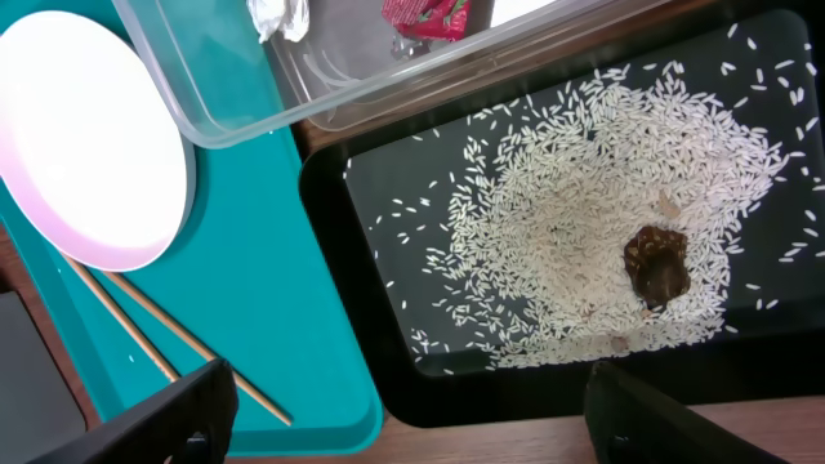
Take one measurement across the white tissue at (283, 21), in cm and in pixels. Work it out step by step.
Physical size ≈ 3.0 cm
Edges: (253, 21), (308, 21)
Apparent size = 308 − 253 = 55 px
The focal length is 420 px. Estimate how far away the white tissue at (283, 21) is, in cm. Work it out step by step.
Distance from the camera = focal length × physical size / apparent size = 420 × 3.0 / 55 = 22.9 cm
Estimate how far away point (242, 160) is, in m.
0.293
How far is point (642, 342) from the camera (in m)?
0.250
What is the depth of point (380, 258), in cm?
28.3
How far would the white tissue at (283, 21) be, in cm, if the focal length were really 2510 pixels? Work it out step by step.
Distance from the camera = focal length × physical size / apparent size = 2510 × 3.0 / 55 = 136.9 cm
